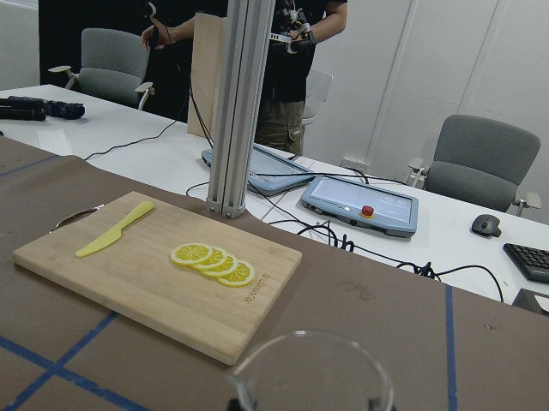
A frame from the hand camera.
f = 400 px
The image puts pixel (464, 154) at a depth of 1987 mm.
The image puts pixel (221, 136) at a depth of 652 mm.
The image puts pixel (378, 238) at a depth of 956 mm.
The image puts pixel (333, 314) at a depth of 537 mm.
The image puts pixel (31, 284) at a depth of 494 mm.
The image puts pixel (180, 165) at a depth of 1151 mm.
